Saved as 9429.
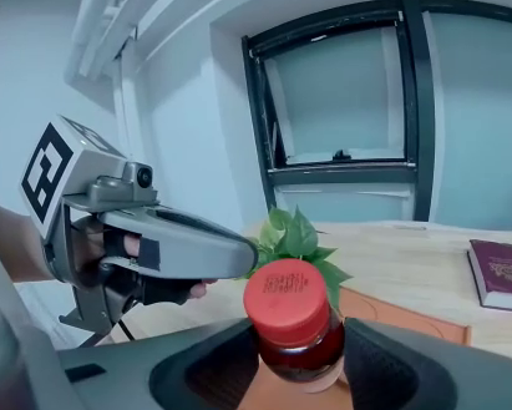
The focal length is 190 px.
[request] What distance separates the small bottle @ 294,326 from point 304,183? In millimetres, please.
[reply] 1129 mm
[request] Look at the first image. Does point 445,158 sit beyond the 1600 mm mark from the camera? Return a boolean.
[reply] false
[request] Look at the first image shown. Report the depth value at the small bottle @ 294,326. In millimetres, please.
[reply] 55 mm
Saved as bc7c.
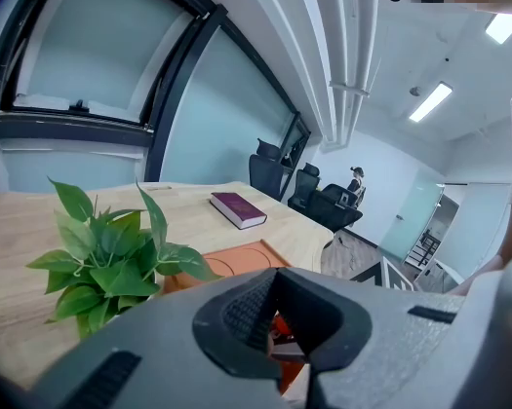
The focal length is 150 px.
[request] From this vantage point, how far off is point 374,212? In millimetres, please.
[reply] 2964 mm
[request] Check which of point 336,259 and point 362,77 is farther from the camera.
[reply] point 336,259
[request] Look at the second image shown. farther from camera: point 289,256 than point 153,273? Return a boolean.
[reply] true
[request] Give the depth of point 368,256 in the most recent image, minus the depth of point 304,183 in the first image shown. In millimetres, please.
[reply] 1392 mm
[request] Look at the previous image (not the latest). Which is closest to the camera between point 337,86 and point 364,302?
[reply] point 364,302
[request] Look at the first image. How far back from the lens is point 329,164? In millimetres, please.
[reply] 1053 mm
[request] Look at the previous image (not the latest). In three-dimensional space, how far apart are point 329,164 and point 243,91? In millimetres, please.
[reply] 678 mm
